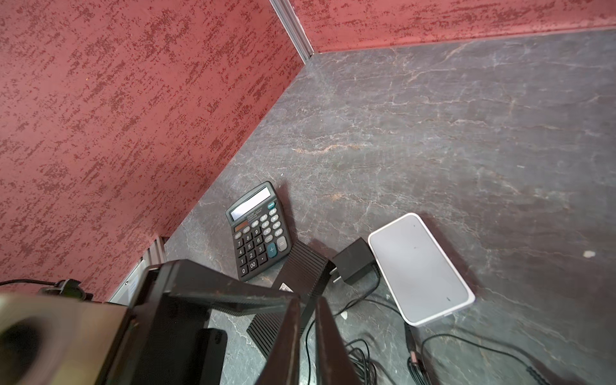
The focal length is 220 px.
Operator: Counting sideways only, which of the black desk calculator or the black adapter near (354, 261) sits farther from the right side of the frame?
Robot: the black desk calculator
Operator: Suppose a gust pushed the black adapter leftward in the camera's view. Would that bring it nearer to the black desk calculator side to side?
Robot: yes
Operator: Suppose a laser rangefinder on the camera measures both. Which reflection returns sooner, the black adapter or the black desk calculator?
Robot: the black adapter
